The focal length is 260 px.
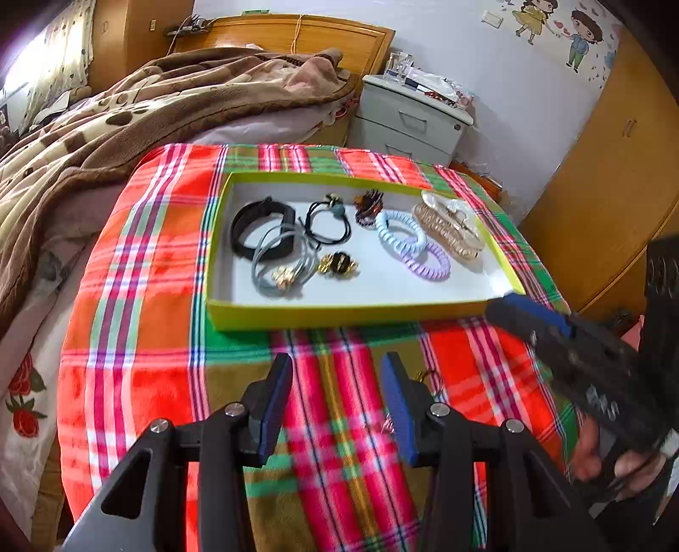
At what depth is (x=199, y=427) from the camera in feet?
0.230

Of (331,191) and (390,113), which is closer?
(331,191)

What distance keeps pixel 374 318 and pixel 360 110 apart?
873 mm

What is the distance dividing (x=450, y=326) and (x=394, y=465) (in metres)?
0.121

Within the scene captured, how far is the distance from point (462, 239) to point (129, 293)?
11.84 inches

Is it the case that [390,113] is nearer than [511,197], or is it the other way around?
[390,113]

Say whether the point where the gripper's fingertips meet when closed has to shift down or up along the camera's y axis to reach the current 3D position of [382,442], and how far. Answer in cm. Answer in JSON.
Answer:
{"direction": "down", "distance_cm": 5.9}

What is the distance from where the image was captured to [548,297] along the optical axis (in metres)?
0.277

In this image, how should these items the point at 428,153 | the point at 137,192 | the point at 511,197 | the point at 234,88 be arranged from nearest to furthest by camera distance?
the point at 137,192 < the point at 234,88 < the point at 428,153 < the point at 511,197

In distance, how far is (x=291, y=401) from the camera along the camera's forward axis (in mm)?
144

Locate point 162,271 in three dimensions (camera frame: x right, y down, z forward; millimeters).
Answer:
(-135, -16, 171)

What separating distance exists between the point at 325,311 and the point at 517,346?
0.665 ft

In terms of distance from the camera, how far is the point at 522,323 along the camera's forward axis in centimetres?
12.3

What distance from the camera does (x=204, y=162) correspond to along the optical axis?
25.8 cm

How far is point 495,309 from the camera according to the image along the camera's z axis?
0.137 m

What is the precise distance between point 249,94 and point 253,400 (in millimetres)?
626

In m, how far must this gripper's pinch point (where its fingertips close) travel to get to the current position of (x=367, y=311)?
0.045

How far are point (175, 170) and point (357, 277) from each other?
247 millimetres

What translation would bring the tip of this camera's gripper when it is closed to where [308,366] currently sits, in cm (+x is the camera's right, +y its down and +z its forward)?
(-1.7, 1.2, 2.8)

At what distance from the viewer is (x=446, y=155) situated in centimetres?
77.3

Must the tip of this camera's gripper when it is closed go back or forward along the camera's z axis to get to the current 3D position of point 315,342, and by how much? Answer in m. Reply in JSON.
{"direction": "forward", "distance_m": 0.040}

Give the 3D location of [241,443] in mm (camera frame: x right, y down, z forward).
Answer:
(-29, 46, 66)

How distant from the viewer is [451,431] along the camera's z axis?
0.212ft

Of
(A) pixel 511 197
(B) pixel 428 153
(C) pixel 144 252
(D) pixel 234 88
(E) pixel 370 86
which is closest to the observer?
(C) pixel 144 252

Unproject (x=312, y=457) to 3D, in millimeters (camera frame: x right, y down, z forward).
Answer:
(-13, 95, 128)

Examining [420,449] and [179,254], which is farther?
[179,254]

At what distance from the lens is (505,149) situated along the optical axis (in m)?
0.975
